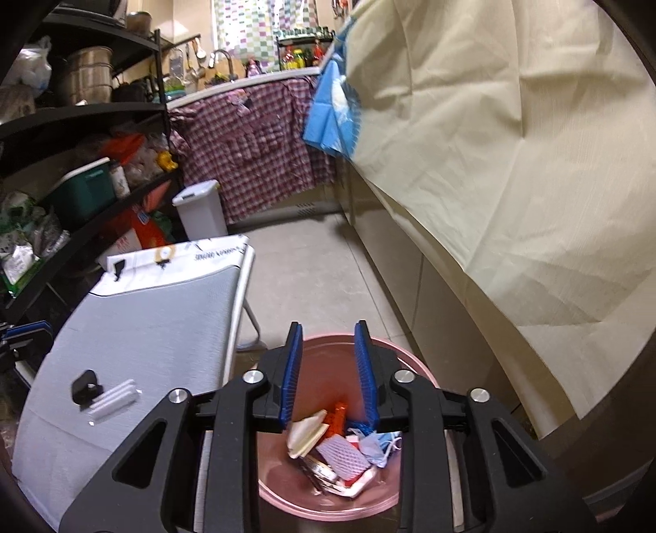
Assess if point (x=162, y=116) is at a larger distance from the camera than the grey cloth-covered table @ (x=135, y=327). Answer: Yes
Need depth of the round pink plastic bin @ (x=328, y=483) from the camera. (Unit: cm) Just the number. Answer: 31.6
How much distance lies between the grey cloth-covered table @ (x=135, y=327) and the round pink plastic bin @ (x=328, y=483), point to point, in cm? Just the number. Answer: 42.7
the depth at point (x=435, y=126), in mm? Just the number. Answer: 215
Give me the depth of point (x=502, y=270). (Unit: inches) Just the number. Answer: 5.1
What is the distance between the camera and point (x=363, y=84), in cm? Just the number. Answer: 35.9
